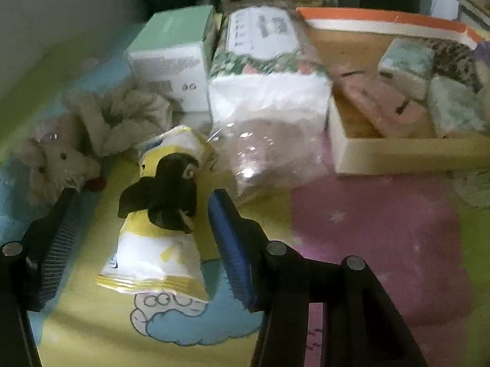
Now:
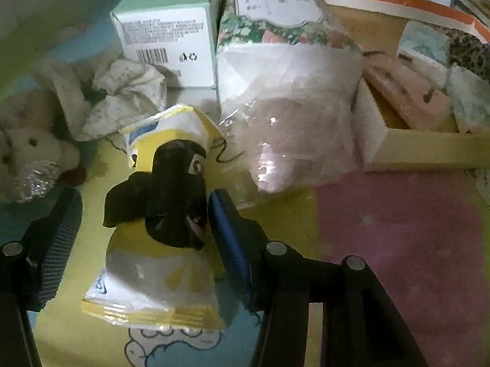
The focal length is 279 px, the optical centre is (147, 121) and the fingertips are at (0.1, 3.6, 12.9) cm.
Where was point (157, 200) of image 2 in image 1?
[156, 197]
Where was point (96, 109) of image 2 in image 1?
[114, 131]
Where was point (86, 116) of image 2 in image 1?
[106, 136]
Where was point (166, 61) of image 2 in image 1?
[171, 90]
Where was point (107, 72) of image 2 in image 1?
[123, 100]
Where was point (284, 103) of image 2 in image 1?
[258, 123]
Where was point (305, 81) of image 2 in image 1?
[280, 104]
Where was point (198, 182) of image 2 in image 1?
[189, 185]
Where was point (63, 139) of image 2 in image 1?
[87, 154]
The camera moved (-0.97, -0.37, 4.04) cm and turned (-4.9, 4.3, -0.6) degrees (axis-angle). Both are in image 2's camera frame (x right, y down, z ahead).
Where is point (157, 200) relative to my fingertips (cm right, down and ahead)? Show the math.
Same point in image 1: (156, 197)
Lens distortion: small
Corrected for the turn = (156, 197) rotated by (4.9, -4.3, 0.6) degrees = (134, 172)
Parallax in y = 172 - 200 = -28 px
Pixels from centre = 172 - 121 = 51 px
Depth = (focal length × move down - pixels from centre × move ahead) / parallax = (279 × (-0.37) - 51 × 4.04) / (-28) = (-103.23 - 206.04) / (-28) = -309.27 / (-28) = 11.0 cm
Right of the camera = (x - centre x) × depth / focal length = (157 - 147) × 11.0 / 279 = 0.4 cm
Down from the camera = (y - centre y) × depth / focal length = (200 - 121) × 11.0 / 279 = 3.1 cm
From the fingertips = (right, down, depth) - fingertips = (0.4, 3.1, 11.0) - (0.1, 3.6, 12.9) = (0.3, -0.5, -1.9) cm
Between the fingers? yes
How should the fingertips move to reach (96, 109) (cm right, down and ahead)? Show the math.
Same point in image 1: (114, 131)
Lens distortion: small
Corrected for the turn = (114, 131) rotated by (4.9, -4.3, 0.6) degrees = (93, 107)
Parallax in x = 93 - 96 = -3 px, too small to triangulate
Depth by eye ≈ 17.0 cm
Right of the camera = (x - centre x) × depth / focal length = (96 - 147) × 17.0 / 279 = -3.1 cm
Down from the camera = (y - centre y) × depth / focal length = (109 - 121) × 17.0 / 279 = -0.7 cm
From the fingertips = (right, down, depth) - fingertips = (-3.1, -0.7, 17.0) - (0.1, 3.6, 12.9) = (-3.2, -4.3, 4.1) cm
Between the fingers? no
